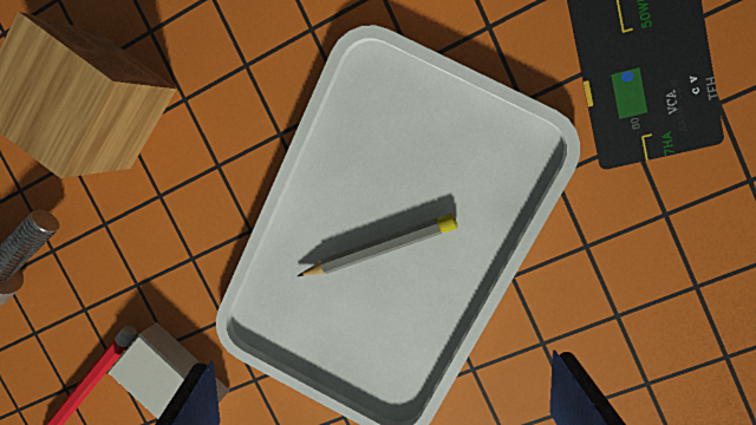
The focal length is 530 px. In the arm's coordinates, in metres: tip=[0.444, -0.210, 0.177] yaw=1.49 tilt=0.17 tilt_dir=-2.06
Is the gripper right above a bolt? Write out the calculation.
Bolt: at (23, 249)
Where the gripper would land: (418, 267)
Offset right in the image ≈ -0.209 m
Offset up in the image ≈ 0.012 m
Image right, in the arm's axes = (cos(yaw), sin(yaw)) = (cos(1.49), sin(1.49)) = (0.081, 0.997)
Image up, in the arm's axes = (-sin(yaw), cos(yaw)) = (-0.997, 0.081)
Move = offset right × image right + offset up × image up = -0.209 × (0.081, 0.997) + 0.012 × (-0.997, 0.081) = (-0.029, -0.207) m
Target = tip + move = (0.444, -0.210) + (-0.029, -0.207) = (0.415, -0.417) m
Length of the move = √((-0.029)² + (-0.207)²) = 0.209 m
Lined up (within 0.02 m)? 0.209 ≥ 0.02, so no
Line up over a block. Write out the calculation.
Block: at (156, 368)
Where the gripper would land: (418, 267)
Offset right in the image ≈ -0.140 m
Offset up in the image ≈ -0.053 m
Image right, in the arm's axes = (cos(yaw), sin(yaw)) = (cos(1.49), sin(1.49)) = (0.081, 0.997)
Image up, in the arm's axes = (-sin(yaw), cos(yaw)) = (-0.997, 0.081)
Move = offset right × image right + offset up × image up = -0.140 × (0.081, 0.997) + (-0.053) × (-0.997, 0.081) = (0.042, -0.144) m
Target = tip + move = (0.444, -0.210) + (0.042, -0.144) = (0.486, -0.354) m
Length of the move = √(0.042² + (-0.144)²) = 0.150 m
Already lined up (within 0.02 m)? 0.150 ≥ 0.02, so no
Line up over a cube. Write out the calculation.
Cube: at (76, 97)
Where the gripper would land: (418, 267)
Offset right in the image ≈ -0.144 m
Offset up in the image ≈ 0.088 m
Image right, in the arm's axes = (cos(yaw), sin(yaw)) = (cos(1.49), sin(1.49)) = (0.081, 0.997)
Image up, in the arm's axes = (-sin(yaw), cos(yaw)) = (-0.997, 0.081)
Move = offset right × image right + offset up × image up = -0.144 × (0.081, 0.997) + 0.088 × (-0.997, 0.081) = (-0.099, -0.136) m
Target = tip + move = (0.444, -0.210) + (-0.099, -0.136) = (0.345, -0.346) m
Length of the move = √((-0.099)² + (-0.136)²) = 0.168 m
Already lined up (within 0.02 m)? 0.168 ≥ 0.02, so no
